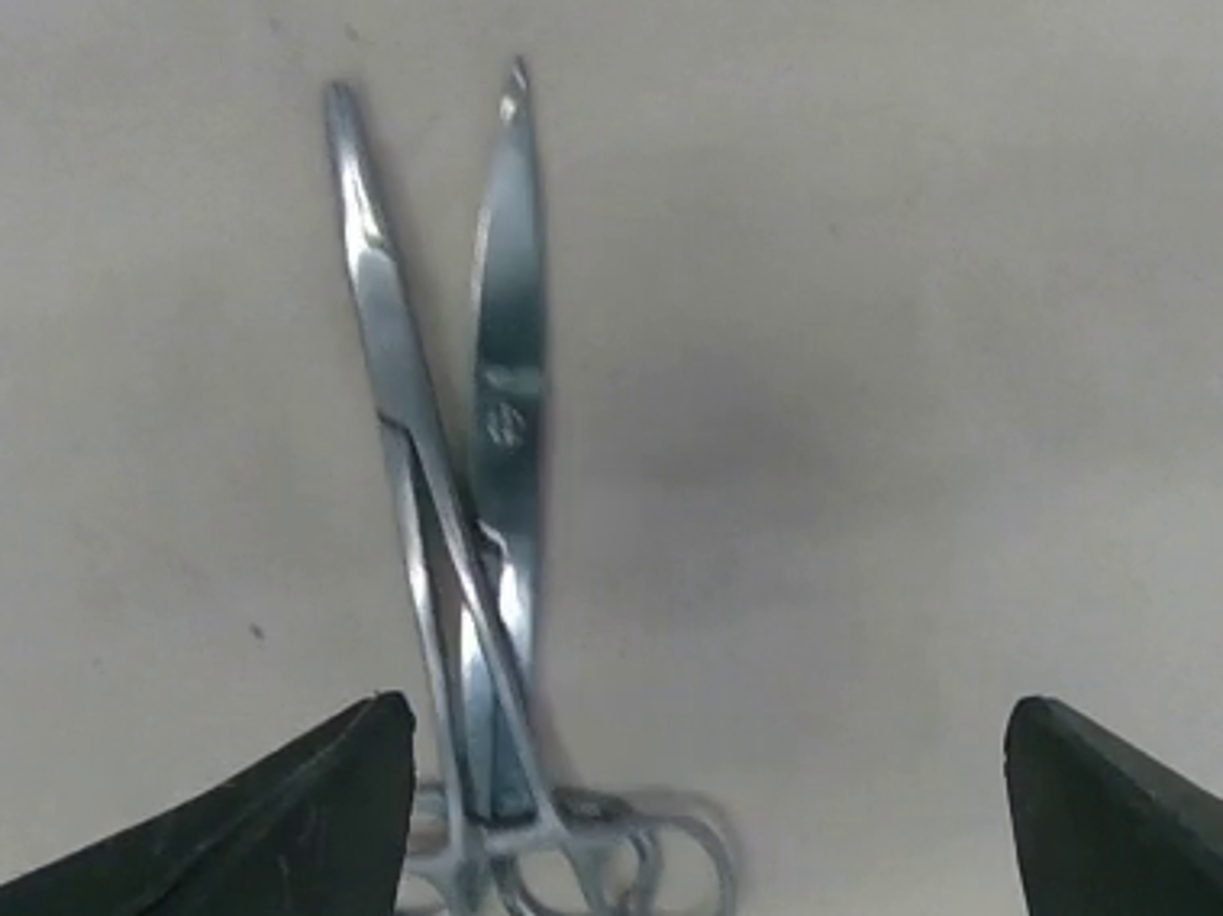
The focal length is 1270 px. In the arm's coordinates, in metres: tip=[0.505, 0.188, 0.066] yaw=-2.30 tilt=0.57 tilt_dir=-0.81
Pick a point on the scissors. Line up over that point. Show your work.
Scissors: pixel (495, 807)
Spot straight below the gripper: (696, 610)
Gap right in the image: about -0.032 m
Gap up in the image: about -0.034 m
Image right, in the arm's axes = (cos(yaw), sin(yaw)) = (cos(-2.30), sin(-2.30)) = (-0.666, -0.746)
Image up, in the arm's axes = (-sin(yaw), cos(yaw)) = (0.746, -0.666)
Move = gap right * image right + gap up * image up = -0.032 * (-0.666, -0.746) + (-0.034) * (0.746, -0.666) = (-0.004, 0.047) m
Goal = tip + move = (0.505, 0.188) + (-0.004, 0.047) = (0.501, 0.235) m
Length of the move = sqrt((-0.004)^2 + 0.047^2) = 0.047 m
Lined up already (within 0.02 m)? 0.047 >= 0.02, so no
